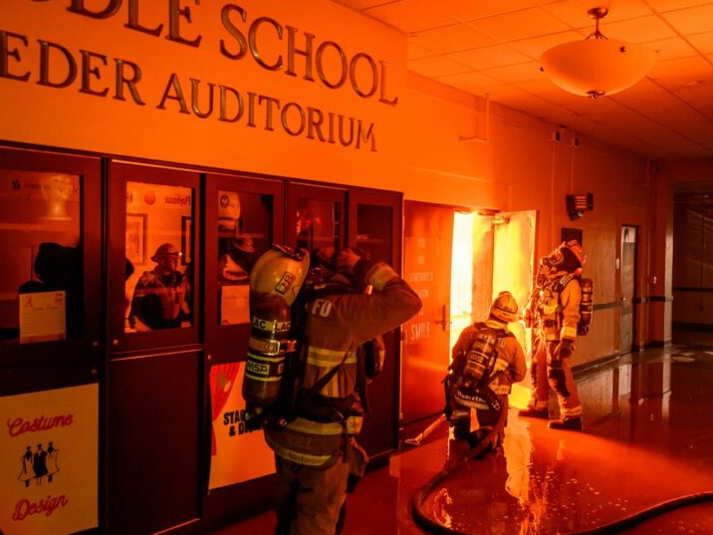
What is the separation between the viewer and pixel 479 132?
7.61 metres

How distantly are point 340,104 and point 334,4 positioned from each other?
0.76m

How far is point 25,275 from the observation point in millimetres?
3509

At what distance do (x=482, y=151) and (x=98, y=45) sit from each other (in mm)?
5043

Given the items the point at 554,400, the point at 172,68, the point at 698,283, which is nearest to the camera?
the point at 172,68

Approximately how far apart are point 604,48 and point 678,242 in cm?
1395

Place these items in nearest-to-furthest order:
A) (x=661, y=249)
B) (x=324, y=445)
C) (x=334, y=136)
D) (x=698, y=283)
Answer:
(x=324, y=445)
(x=334, y=136)
(x=661, y=249)
(x=698, y=283)

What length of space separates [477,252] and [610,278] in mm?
4370

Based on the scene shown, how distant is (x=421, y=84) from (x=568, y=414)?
3.88 metres

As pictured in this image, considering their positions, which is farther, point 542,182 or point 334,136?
point 542,182

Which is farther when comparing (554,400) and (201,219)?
(554,400)

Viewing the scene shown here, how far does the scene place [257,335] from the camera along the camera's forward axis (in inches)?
118

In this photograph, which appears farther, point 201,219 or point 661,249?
point 661,249

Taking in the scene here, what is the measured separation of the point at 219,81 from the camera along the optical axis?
409cm

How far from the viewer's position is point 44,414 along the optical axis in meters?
3.34

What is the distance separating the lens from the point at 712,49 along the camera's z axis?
5528 millimetres

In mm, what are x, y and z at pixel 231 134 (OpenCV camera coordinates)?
(-812, -870, 4171)

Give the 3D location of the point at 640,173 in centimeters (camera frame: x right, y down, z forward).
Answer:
(560, -184, 1186)

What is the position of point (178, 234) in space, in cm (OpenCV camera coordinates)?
(-111, -21, 403)

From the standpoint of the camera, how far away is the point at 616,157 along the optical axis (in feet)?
35.7

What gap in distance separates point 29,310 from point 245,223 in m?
1.48

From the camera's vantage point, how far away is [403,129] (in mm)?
5545

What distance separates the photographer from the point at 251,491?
4.30 m
